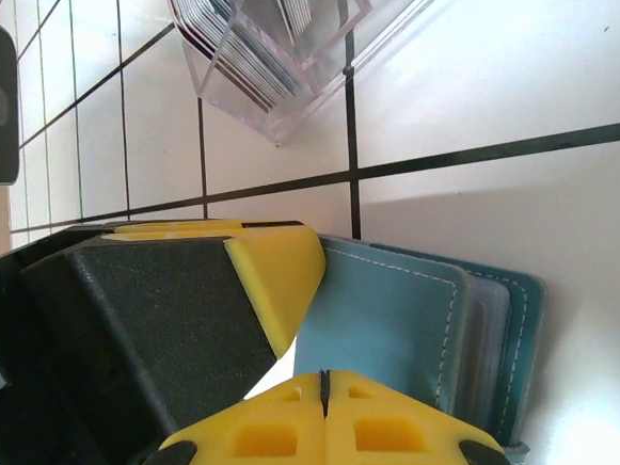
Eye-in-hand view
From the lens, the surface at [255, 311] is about 0.103 meters away.
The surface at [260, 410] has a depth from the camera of 0.072 meters.
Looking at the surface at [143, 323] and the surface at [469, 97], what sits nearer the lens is the surface at [143, 323].
